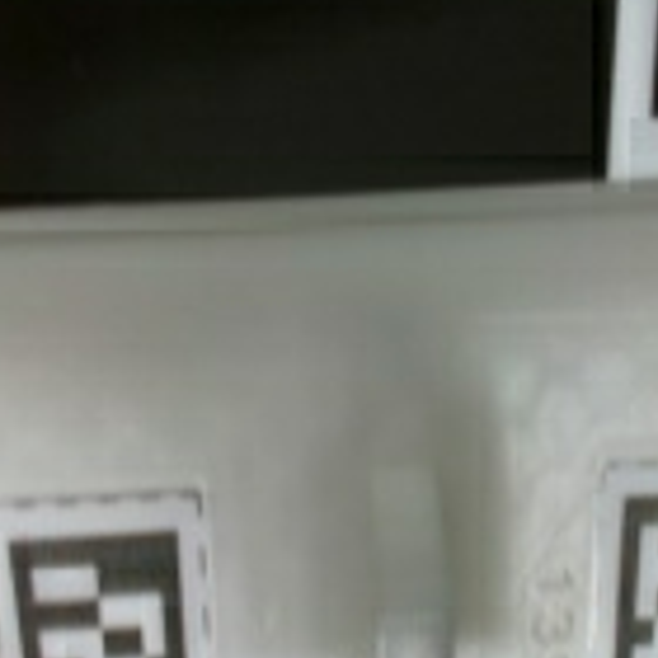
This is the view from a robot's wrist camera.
lens-to-point at (171, 486) distance = 0.12 meters
estimated depth of the point at (618, 373) = 0.11 meters
the point at (143, 11) depth = 0.17 meters
depth order the point at (143, 195) vs the point at (227, 505) - farther = The point at (143, 195)
estimated depth of the point at (462, 162) = 0.19 meters
spatial distance the point at (171, 486) to the point at (618, 373) = 0.07 meters
the point at (462, 162) distance from the point at (143, 11) = 0.08 meters
distance from camera to the point at (467, 401) = 0.11 meters
